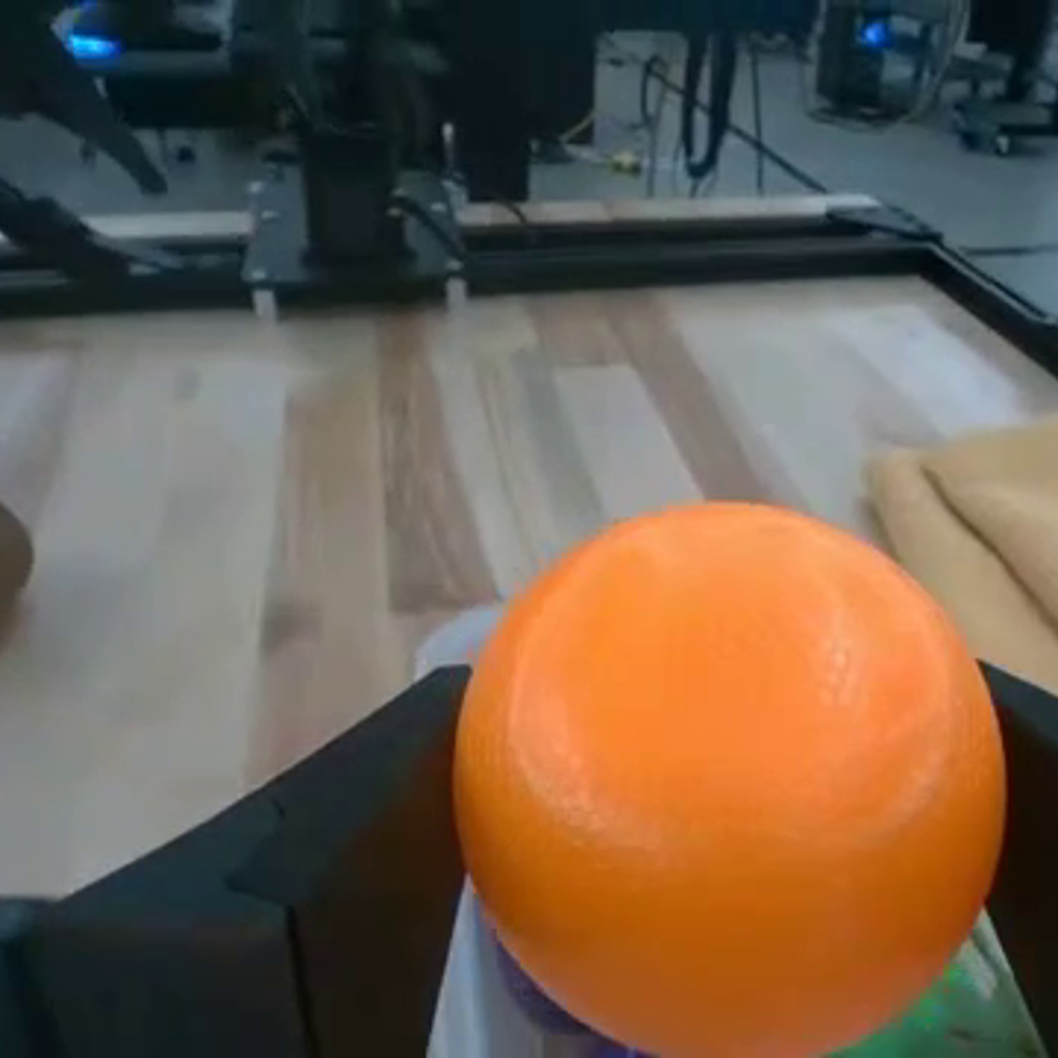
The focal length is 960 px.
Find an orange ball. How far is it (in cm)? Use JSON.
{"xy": [727, 780], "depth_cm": 7.0}
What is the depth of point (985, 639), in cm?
31.4
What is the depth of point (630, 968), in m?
0.072
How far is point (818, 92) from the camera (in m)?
4.876
